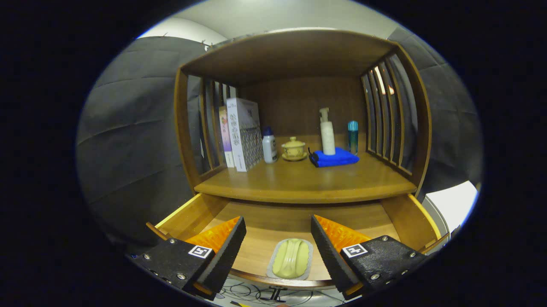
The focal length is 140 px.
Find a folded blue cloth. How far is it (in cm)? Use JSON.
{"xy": [333, 158], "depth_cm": 38.2}
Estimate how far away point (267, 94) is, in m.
0.520
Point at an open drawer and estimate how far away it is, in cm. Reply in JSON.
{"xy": [264, 221], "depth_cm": 31.4}
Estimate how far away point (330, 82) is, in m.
0.445
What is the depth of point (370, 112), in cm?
41.3
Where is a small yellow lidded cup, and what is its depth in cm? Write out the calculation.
Position in the image: (294, 149)
Edge pixels: (281, 149), (304, 148)
Size in pixels = √((304 − 281)² + (149 − 148)²) = 23 px
True size ≈ 7.5 cm
Distance = focal length × true size ÷ size in pixels = 140 × 7.5 ÷ 23 = 45.7 cm
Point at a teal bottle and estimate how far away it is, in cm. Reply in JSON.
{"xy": [352, 136], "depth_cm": 41.0}
